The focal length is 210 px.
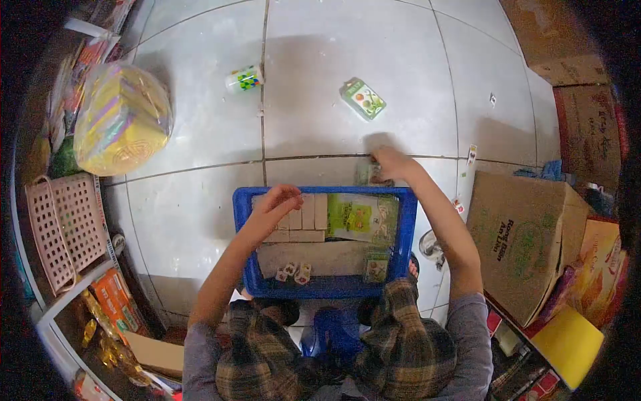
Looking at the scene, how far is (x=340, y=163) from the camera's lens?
1.513ft

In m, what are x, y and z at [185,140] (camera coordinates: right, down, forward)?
(-0.353, -0.162, 0.417)

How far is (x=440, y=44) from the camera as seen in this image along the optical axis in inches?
15.12

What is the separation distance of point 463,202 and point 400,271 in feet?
0.912

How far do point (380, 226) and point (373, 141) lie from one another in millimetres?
186

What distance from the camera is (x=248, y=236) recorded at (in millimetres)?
289

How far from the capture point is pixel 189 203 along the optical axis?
0.456 m

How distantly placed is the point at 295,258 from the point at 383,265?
21.0 cm

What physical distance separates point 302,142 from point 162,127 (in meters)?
0.381

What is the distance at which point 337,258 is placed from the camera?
483 mm

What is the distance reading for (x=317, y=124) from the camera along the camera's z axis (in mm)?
431

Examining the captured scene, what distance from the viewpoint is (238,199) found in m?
0.382

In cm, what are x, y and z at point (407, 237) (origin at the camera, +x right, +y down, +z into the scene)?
(18.1, 7.3, 41.2)

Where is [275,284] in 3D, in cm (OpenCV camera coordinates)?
(-12.0, 20.0, 46.8)

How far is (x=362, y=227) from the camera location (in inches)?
17.43

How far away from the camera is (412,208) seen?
0.396 m

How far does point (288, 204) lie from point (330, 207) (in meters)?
0.158
